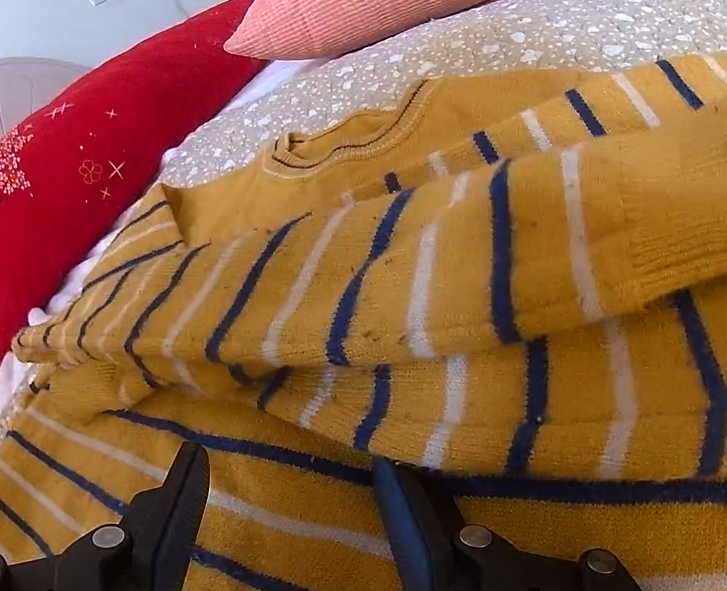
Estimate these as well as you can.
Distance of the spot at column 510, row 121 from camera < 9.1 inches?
yep
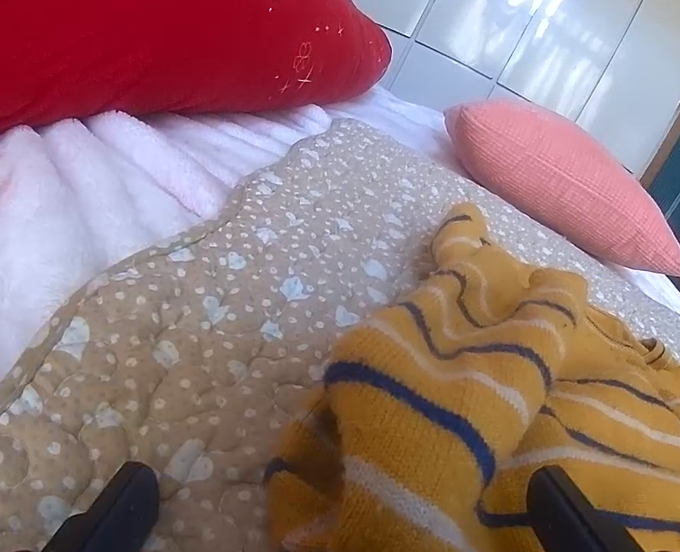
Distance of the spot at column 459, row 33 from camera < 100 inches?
yep
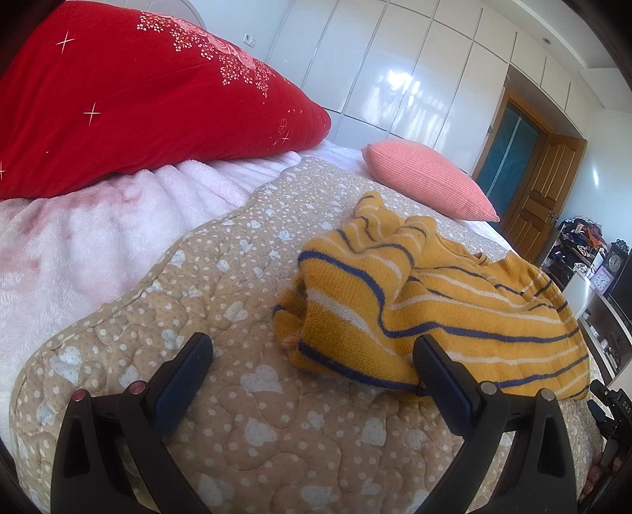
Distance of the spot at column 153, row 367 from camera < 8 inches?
yep
